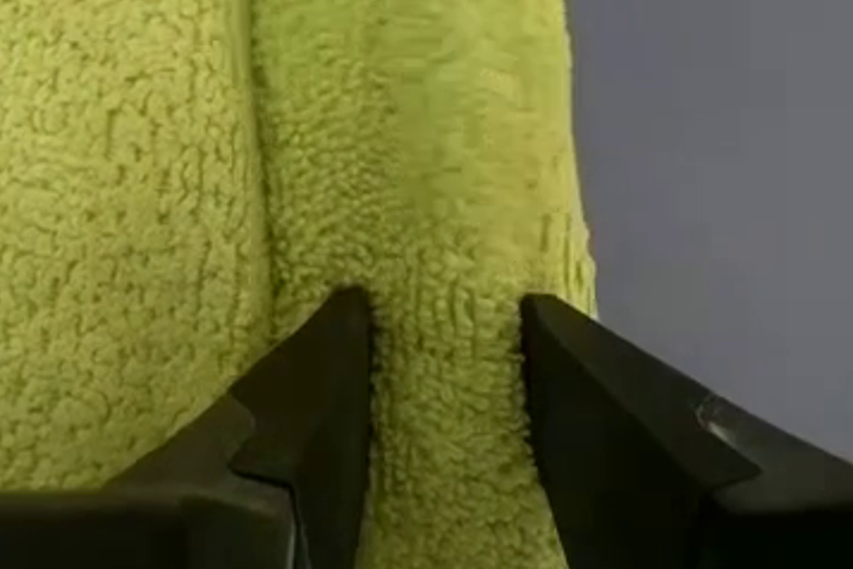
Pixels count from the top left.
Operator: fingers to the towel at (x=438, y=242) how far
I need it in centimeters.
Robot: approximately 1.7 centimeters
